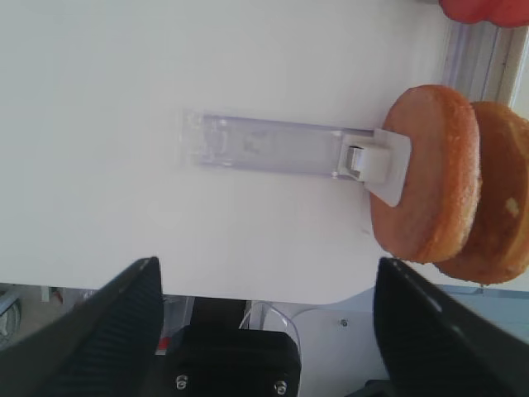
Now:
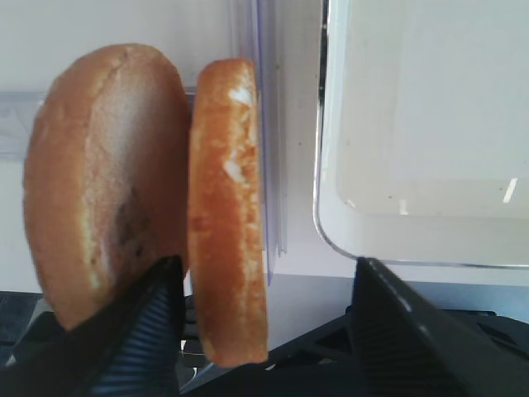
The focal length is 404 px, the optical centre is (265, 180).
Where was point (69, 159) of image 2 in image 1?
[471, 122]
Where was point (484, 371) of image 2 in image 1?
on the gripper
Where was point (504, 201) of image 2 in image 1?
out of view
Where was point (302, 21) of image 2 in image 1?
[473, 95]
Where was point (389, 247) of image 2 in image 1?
hidden
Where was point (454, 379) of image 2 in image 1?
on the gripper
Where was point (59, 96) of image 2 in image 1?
[445, 96]
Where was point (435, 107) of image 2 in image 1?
out of view
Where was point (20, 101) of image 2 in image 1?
[275, 127]
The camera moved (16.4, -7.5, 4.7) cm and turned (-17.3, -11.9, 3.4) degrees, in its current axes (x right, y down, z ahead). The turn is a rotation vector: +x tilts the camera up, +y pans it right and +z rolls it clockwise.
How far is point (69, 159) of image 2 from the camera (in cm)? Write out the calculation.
Same point in image 1: (471, 122)
Lens distortion: small
With the camera's turn undone = (471, 122) rotated by (17.3, 11.9, -3.4) degrees = (615, -53)
Disparity in x = 615 - 69 = 546 px
Pixels from centre = 615 - 265 = 350 px
Depth = (focal length * move right - pixels from centre * move ahead) / disparity = (404 * 16.4 - 350 * 4.7) / 546 = (6625.6 - 1645) / 546 = 4980.6 / 546 = 9.1 cm
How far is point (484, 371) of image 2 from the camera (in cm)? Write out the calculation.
Same point in image 1: it moves with the camera, so can't triangulate
Depth by eye ~ 6.4 cm
